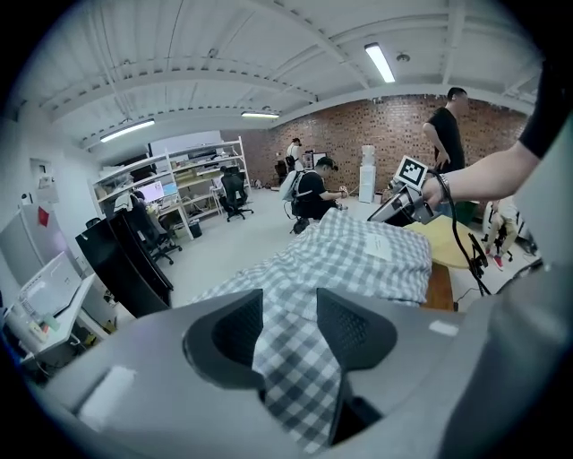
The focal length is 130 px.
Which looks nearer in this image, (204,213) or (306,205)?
(306,205)

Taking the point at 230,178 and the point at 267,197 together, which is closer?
the point at 230,178

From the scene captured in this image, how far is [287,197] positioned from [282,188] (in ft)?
0.44

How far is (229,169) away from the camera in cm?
241.2

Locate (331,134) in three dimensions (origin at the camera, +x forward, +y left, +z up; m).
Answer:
(3.106, -1.197, 2.372)

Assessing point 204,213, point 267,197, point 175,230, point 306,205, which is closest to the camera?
point 306,205

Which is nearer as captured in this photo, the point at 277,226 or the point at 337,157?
the point at 277,226

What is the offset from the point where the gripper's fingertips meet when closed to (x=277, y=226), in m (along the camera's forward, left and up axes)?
(2.230, 0.168, 0.027)

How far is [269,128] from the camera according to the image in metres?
4.34

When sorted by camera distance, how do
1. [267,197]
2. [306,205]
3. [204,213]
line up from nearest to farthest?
[306,205] < [204,213] < [267,197]

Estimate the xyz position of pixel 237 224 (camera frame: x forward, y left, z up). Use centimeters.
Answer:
(257.5, 95.2, 0.4)

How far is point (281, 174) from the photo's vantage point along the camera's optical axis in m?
4.07

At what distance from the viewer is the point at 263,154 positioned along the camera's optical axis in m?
5.11

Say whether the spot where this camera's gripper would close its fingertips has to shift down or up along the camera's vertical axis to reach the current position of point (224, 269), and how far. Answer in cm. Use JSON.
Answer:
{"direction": "down", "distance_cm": 47.5}

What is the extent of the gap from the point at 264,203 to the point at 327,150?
227.2 centimetres

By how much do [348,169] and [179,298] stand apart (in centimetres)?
408.7

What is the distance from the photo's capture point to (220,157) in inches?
119.37

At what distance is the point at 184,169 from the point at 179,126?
1.28 meters

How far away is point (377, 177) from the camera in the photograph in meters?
2.78

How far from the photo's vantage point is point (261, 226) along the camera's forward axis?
2.40 m

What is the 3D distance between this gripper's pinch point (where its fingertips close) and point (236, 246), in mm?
1953

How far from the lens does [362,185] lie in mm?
2777

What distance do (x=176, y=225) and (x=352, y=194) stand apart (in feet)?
13.88

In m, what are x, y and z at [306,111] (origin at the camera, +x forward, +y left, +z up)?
(3.216, -0.584, 3.255)

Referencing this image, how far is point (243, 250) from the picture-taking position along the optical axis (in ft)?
5.87

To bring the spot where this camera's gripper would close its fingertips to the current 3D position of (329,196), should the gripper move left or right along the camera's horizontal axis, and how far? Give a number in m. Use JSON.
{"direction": "right", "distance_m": 0.513}

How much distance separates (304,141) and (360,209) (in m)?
2.67
